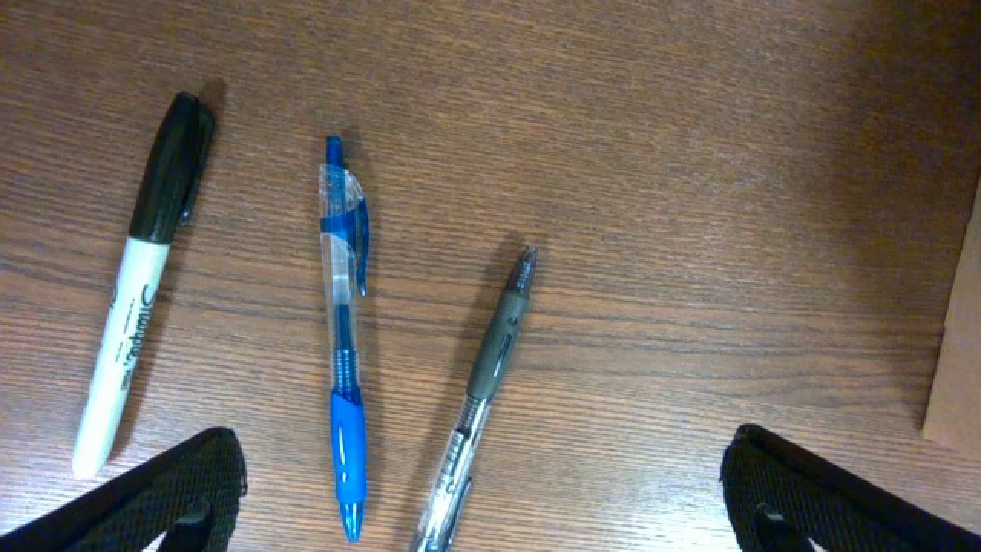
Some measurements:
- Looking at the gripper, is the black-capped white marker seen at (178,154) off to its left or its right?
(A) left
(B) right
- A
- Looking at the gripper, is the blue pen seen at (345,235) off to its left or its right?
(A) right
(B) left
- B
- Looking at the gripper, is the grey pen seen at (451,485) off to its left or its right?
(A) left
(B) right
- A
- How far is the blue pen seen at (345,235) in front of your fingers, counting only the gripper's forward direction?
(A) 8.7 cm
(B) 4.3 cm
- A
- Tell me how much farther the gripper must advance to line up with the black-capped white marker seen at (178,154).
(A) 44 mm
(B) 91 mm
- B
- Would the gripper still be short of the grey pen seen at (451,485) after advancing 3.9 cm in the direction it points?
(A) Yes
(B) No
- A
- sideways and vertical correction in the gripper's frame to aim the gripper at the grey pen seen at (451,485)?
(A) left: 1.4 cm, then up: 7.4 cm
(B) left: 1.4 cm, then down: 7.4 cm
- B
